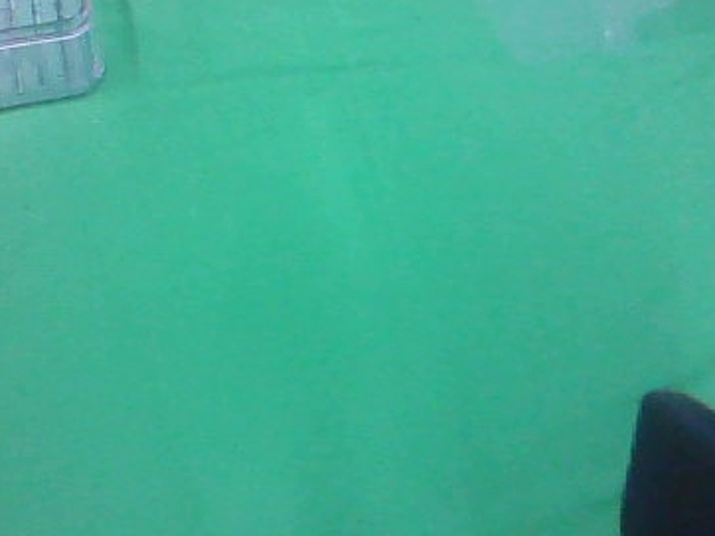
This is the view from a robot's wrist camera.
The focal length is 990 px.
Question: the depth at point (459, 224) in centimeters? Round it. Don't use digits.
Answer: Thirty-nine centimetres

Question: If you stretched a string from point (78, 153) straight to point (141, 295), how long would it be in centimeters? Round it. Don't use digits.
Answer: Seven centimetres

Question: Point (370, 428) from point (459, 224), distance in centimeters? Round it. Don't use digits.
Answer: Nine centimetres

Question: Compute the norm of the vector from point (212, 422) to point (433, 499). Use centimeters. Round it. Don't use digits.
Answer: Eight centimetres

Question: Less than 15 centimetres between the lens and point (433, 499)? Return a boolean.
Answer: False

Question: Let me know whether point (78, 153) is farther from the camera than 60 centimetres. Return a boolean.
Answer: False

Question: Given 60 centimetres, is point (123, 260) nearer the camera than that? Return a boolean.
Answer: True

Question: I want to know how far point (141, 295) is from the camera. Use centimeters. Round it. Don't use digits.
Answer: Thirty-seven centimetres

